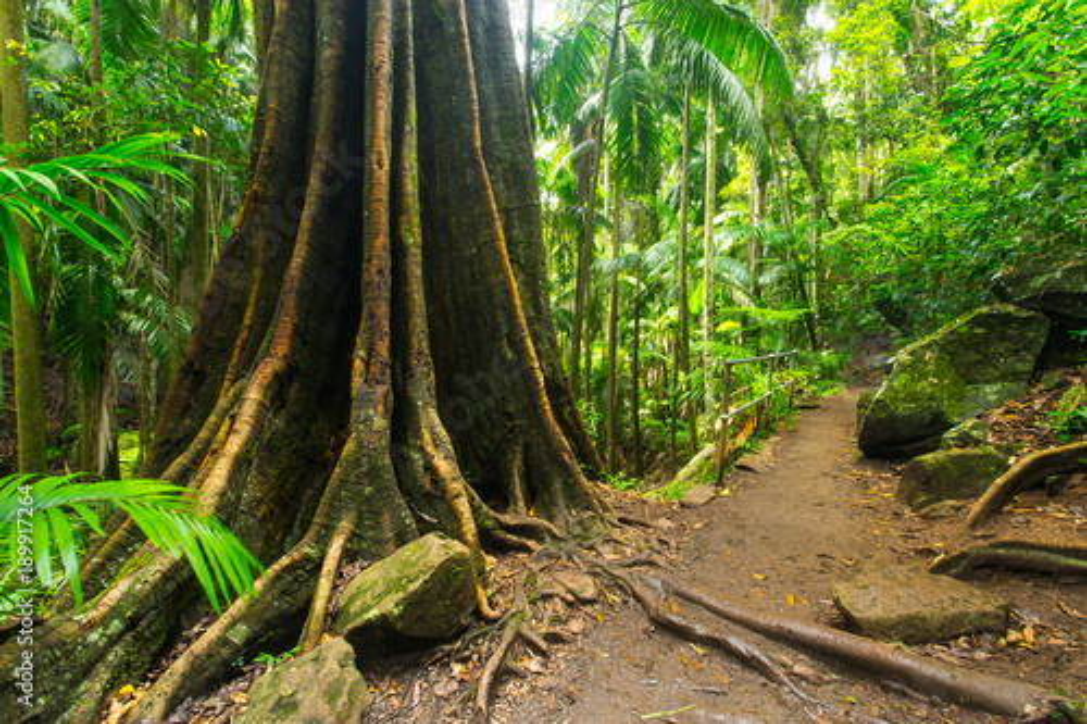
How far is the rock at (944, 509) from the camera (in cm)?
385.0
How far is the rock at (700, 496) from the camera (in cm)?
480.1
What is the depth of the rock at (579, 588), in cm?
286.8
